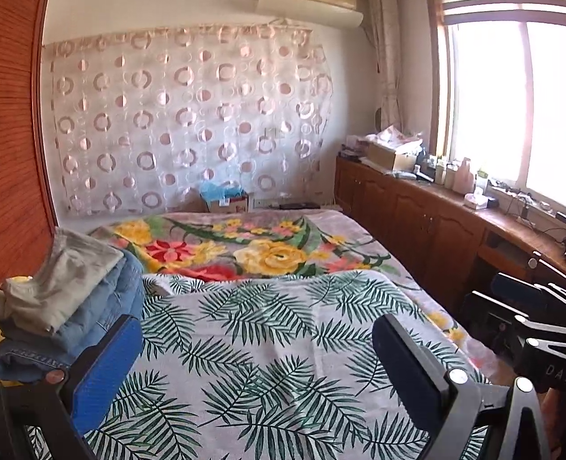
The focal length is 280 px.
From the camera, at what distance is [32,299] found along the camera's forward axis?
0.735 feet

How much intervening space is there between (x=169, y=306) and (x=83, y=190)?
1870mm

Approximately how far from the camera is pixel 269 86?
75.66 inches

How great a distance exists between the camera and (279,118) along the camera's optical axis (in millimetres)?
2040

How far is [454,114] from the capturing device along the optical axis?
164.5cm

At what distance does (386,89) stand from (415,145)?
0.55 meters

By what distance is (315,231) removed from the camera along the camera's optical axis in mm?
1404

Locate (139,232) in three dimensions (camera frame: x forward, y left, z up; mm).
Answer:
(1198, 683, -6)

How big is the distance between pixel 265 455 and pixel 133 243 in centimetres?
111.3

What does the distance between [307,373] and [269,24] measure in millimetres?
2265

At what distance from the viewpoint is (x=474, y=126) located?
151.0 cm

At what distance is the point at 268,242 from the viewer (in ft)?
4.18

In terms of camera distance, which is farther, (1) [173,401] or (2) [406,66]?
(2) [406,66]

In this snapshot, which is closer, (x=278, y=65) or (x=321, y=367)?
(x=321, y=367)

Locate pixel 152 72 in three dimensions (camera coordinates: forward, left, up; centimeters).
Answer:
(159.0, 90.1, 115.4)

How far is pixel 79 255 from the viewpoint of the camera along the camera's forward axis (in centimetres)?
34.3

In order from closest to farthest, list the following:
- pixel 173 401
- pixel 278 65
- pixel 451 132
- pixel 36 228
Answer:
1. pixel 173 401
2. pixel 36 228
3. pixel 451 132
4. pixel 278 65

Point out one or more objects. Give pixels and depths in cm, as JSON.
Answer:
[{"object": "floral blanket", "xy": [255, 250], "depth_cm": 120.9}, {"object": "low wooden cabinet", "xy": [433, 219], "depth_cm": 144.6}, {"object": "leaf-print sheet", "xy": [272, 371], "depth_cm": 35.6}]
